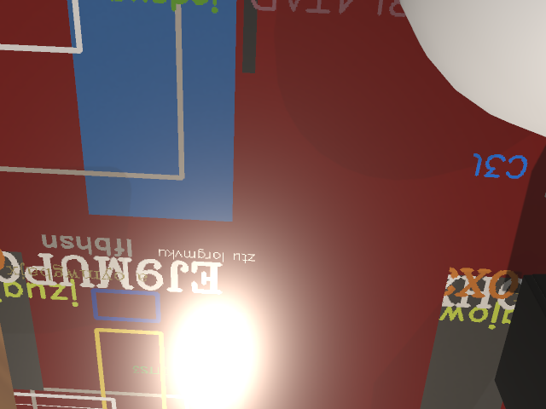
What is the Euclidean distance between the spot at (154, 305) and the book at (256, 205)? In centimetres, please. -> Approx. 2.7 cm
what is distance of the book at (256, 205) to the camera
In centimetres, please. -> Approx. 10.6 cm
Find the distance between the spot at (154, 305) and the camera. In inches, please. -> Approx. 4.6 in
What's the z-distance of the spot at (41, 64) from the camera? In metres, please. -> Approx. 0.095 m
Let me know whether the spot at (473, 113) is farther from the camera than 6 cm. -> Yes
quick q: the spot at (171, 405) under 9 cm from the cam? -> No
